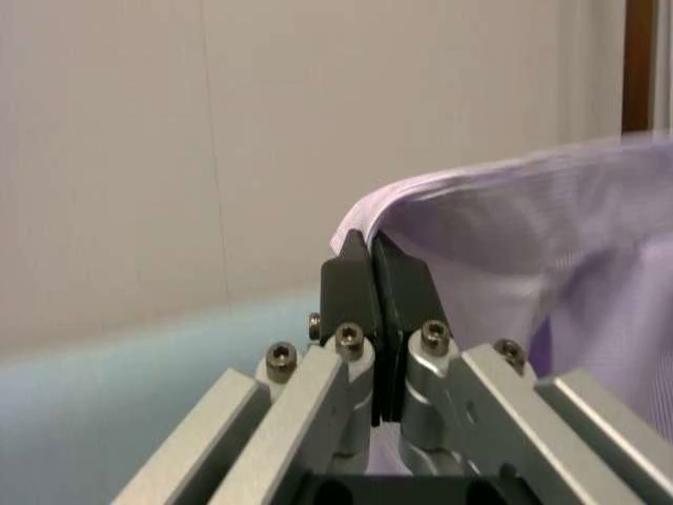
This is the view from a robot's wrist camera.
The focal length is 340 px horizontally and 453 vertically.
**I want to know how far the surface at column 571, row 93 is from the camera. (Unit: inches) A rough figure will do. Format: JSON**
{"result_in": 28}

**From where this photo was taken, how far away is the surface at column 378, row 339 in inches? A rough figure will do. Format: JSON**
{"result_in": 4}

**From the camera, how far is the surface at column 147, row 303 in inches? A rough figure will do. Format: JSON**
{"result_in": 19}

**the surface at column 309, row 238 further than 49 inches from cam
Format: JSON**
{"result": false}

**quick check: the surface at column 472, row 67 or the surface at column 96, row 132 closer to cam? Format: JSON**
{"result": "surface at column 96, row 132"}

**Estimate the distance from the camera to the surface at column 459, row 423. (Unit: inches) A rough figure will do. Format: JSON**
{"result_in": 3}

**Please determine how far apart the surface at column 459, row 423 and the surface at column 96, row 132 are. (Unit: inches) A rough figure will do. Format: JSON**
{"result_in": 20}

